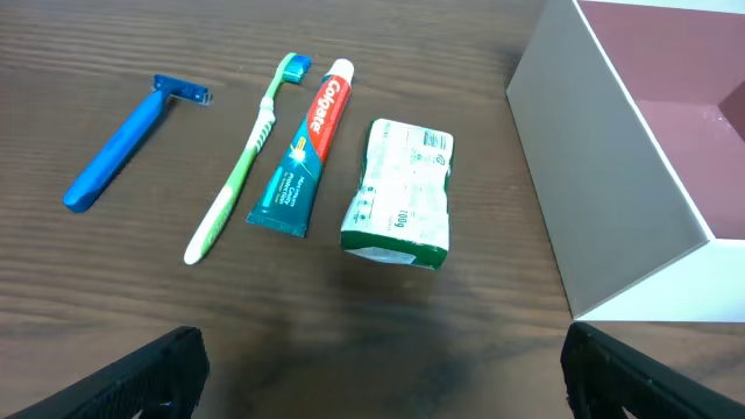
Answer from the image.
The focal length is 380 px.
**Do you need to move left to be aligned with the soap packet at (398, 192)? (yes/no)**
no

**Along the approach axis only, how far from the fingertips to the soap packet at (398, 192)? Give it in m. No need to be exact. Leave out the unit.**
0.12

